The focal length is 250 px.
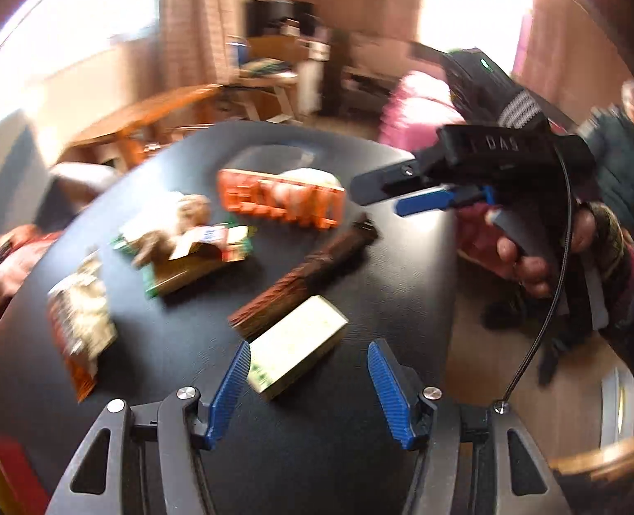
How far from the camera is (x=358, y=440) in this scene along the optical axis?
140mm

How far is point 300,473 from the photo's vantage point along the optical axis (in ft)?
0.403

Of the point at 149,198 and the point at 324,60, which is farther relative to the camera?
the point at 324,60

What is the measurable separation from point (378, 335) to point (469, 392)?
68.2cm

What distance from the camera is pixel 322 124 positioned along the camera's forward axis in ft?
6.129

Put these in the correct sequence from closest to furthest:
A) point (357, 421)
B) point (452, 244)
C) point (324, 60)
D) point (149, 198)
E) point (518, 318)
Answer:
point (357, 421)
point (452, 244)
point (149, 198)
point (518, 318)
point (324, 60)

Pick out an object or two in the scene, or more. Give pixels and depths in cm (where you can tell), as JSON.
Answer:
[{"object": "orange slatted basket", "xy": [279, 198], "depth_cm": 25.6}, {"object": "pale yellow box", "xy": [297, 351], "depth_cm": 14.9}, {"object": "crumpled white wrapper", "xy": [81, 313]}]

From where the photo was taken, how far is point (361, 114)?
213.7 centimetres

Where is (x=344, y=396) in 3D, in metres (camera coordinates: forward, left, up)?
(0.161, -0.020, -0.099)

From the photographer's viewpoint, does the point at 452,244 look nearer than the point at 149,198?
Yes

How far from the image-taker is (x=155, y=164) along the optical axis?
15.38 inches

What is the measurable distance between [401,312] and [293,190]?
0.155 m

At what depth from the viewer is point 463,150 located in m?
0.086

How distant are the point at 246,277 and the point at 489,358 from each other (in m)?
0.851

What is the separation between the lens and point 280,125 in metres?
0.500

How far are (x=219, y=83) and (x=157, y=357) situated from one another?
1455 millimetres

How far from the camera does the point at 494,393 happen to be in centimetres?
58.7

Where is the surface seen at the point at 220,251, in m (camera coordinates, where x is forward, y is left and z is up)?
(0.208, 0.083, 0.006)
